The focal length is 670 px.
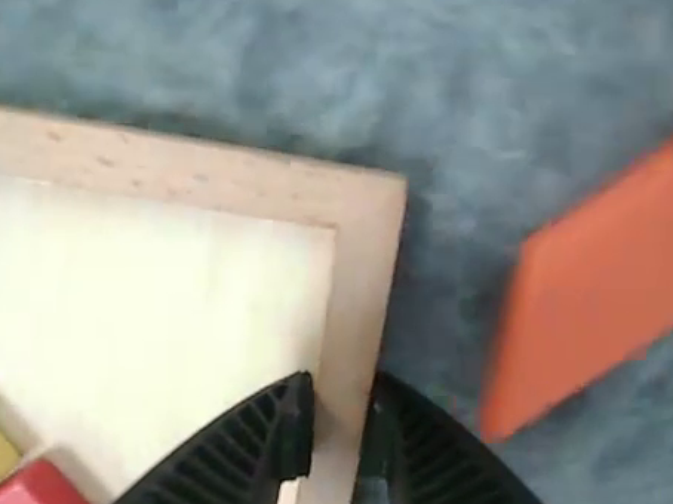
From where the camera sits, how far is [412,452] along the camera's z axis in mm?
102

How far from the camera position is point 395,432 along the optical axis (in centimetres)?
10.9

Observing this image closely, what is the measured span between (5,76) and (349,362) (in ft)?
0.24

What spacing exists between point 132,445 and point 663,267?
0.10 meters

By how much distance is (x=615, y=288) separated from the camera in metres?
0.11

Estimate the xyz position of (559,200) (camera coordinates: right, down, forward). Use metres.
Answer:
(0.038, -0.009, 0.115)

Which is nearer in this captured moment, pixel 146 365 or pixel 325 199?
pixel 325 199

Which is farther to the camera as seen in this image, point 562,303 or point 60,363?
point 60,363

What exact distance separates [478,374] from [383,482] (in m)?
0.03

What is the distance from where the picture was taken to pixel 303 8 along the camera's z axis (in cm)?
11.0

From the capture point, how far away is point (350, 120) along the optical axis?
0.11 metres

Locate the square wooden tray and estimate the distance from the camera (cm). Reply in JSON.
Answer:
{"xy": [365, 276], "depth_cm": 11.1}

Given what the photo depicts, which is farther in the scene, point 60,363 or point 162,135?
point 60,363

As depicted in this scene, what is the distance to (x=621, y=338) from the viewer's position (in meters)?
0.11

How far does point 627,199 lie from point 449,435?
0.05 meters

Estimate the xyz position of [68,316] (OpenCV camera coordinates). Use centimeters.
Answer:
(-5.1, 1.2, 12.9)

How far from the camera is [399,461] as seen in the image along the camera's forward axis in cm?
10.1

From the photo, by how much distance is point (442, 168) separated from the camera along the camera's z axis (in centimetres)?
11.5
